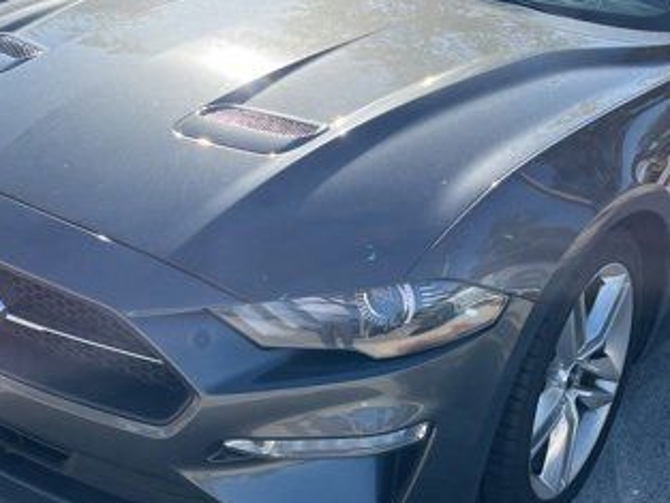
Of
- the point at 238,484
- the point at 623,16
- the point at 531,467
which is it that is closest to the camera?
the point at 238,484

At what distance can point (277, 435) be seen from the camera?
2.20m

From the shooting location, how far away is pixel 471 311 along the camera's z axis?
2329 millimetres

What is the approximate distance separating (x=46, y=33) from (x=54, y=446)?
1.29m

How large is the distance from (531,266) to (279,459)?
69 cm

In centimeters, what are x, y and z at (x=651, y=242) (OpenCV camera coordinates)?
(87, -2, 308)

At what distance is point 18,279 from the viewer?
2310mm

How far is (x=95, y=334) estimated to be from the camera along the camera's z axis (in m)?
2.25

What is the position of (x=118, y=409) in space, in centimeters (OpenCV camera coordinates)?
(-42, 31, 224)

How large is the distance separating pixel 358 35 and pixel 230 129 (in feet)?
2.37

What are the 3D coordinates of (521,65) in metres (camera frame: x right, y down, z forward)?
(0.49, -0.49, 2.97)

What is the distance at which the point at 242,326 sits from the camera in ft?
7.13

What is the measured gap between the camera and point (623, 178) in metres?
2.75

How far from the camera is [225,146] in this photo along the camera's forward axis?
2489 mm

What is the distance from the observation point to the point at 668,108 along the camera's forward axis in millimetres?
3050

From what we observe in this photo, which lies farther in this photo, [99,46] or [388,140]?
[99,46]

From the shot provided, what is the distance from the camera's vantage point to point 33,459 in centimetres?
244

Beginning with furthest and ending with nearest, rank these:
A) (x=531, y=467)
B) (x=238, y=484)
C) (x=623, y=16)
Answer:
(x=623, y=16) > (x=531, y=467) > (x=238, y=484)

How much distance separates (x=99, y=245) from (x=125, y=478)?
47 cm

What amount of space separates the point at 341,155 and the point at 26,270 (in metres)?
0.71

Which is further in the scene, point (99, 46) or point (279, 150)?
point (99, 46)

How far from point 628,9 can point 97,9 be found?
1.61m
